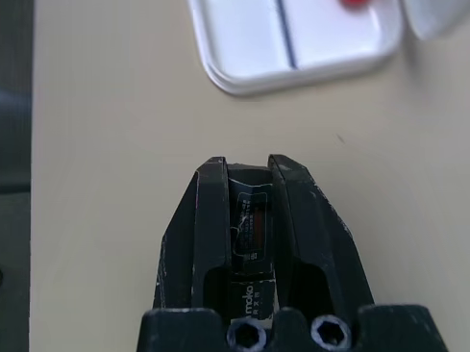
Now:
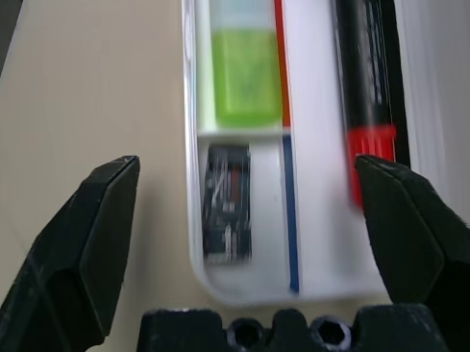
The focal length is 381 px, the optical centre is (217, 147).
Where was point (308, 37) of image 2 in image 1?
out of view
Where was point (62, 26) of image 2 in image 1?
out of view
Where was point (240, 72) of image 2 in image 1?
out of view
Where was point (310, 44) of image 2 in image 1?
out of view
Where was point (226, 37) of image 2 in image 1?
out of view
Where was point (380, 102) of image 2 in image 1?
out of view
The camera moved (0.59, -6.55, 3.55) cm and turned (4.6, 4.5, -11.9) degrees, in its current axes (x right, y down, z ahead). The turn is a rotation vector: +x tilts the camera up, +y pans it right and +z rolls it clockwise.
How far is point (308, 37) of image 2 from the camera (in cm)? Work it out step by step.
In image 1: out of view, so can't triangulate
Depth ≈ 15.9 cm
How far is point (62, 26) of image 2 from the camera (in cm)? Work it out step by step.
In image 1: out of view, so can't triangulate
Depth ≈ 14.9 cm
